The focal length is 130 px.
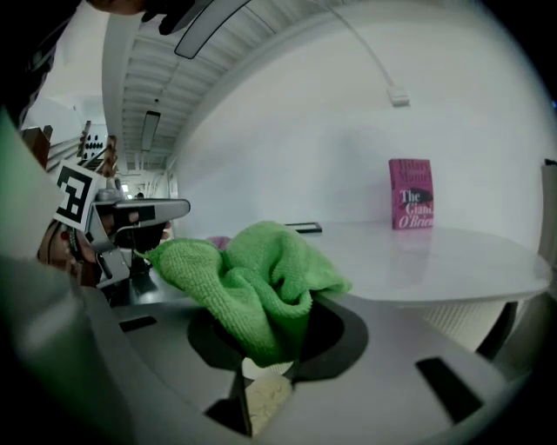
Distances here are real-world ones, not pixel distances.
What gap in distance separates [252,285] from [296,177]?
0.681m

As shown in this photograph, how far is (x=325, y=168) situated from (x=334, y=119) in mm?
257

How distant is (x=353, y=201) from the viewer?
1.788ft

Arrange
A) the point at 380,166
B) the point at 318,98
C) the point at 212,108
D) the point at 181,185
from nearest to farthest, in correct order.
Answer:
the point at 380,166 < the point at 318,98 < the point at 212,108 < the point at 181,185

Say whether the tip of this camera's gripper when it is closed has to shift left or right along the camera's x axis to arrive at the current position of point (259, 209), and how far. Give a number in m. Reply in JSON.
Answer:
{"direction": "left", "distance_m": 0.128}

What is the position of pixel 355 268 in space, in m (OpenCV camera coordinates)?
(0.114, 0.074, 0.177)

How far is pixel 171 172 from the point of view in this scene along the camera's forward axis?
7.129 feet

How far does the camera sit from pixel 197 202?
1.468m

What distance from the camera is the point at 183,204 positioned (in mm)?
164

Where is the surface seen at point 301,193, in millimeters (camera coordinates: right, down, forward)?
(115, -137, 688)

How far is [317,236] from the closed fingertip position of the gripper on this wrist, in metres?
0.302

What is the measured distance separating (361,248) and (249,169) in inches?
33.65

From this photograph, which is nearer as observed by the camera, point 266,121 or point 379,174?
point 379,174

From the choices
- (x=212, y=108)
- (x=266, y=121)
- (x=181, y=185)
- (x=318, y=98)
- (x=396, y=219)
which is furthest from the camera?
(x=181, y=185)

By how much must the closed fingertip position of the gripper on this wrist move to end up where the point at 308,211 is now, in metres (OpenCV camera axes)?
(0.157, -0.092, 0.572)

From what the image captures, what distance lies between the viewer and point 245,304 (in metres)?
0.065

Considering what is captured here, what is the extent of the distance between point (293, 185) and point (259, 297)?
683 mm

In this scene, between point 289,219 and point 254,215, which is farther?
point 254,215

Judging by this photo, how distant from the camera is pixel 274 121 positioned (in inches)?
28.30

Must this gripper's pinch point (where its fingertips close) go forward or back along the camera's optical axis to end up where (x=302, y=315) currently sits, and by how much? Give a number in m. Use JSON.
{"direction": "back", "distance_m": 0.040}

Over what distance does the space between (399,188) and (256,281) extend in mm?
493

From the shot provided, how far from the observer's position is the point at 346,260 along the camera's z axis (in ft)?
0.685

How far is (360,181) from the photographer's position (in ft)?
1.693

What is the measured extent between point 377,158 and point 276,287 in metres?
0.641

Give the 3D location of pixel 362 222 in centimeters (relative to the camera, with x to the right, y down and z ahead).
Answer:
(35.0, 1.7, 50.6)

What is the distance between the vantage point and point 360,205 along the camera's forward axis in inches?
20.91
